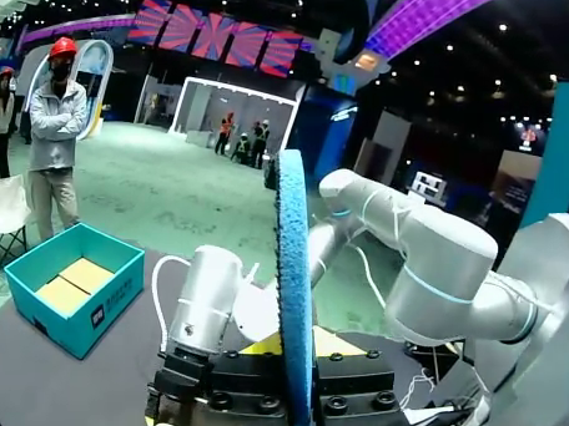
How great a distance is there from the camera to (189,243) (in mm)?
2694

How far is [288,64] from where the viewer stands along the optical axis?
6.227 meters

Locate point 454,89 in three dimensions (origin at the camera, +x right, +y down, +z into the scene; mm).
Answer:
(3912, -3076, 4819)

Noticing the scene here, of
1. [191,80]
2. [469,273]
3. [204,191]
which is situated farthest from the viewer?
[191,80]

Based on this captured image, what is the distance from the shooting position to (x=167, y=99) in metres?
6.636

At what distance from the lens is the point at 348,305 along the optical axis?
7.957ft

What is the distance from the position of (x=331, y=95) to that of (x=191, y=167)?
12.529 feet

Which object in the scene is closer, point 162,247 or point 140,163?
point 162,247

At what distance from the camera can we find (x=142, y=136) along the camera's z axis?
6562 millimetres

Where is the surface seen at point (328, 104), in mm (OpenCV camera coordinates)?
(1061, -2794, 6262)

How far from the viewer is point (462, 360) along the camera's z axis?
0.862 m

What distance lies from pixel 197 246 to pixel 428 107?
5727mm

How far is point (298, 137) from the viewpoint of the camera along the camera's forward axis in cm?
662.9

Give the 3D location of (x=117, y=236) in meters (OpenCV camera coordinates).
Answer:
(-1.744, 0.202, 2.351)

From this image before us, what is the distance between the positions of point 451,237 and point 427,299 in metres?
0.086

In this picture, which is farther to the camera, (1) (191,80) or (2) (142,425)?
(1) (191,80)

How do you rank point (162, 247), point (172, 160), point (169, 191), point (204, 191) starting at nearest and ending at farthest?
point (162, 247)
point (169, 191)
point (204, 191)
point (172, 160)

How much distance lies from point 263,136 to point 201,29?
374.5cm

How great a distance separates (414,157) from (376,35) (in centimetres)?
309.4

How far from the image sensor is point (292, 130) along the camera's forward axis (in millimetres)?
6650

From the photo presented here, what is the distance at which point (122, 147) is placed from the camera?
5448 millimetres

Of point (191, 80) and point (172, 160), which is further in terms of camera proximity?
point (191, 80)

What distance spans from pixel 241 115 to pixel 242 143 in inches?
31.95
